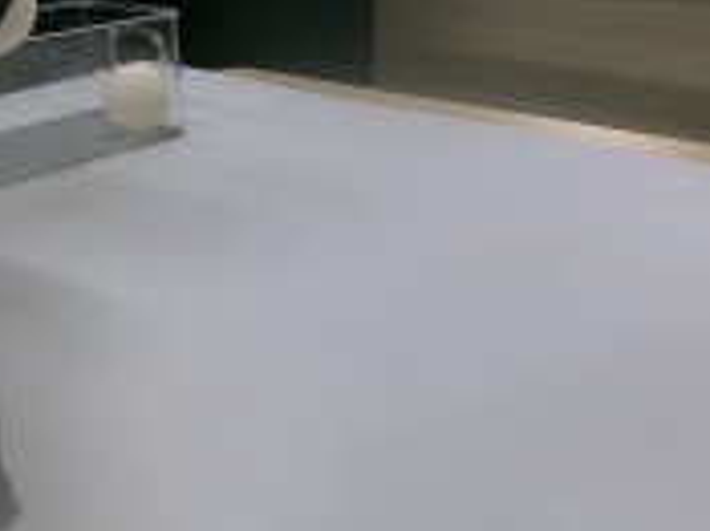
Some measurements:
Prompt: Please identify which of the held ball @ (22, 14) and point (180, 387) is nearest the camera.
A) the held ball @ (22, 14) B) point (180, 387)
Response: B

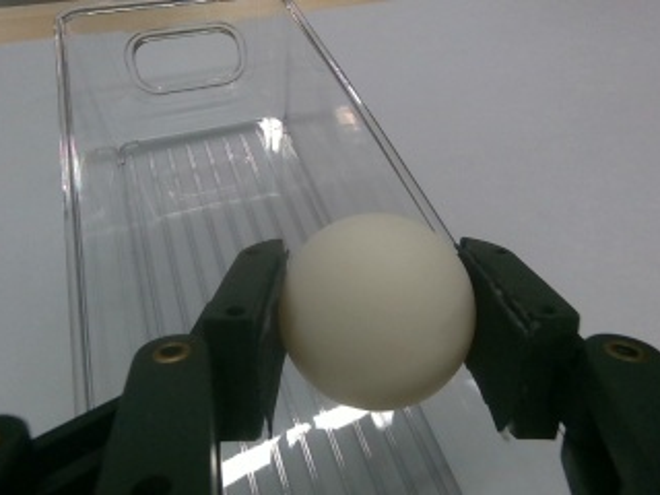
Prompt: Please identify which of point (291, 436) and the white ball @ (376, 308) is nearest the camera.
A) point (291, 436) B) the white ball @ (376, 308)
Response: B

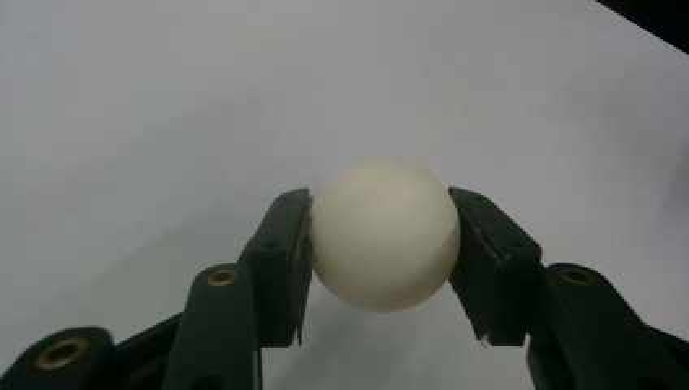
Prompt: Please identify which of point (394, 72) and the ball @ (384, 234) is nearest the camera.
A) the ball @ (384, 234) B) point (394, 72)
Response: A

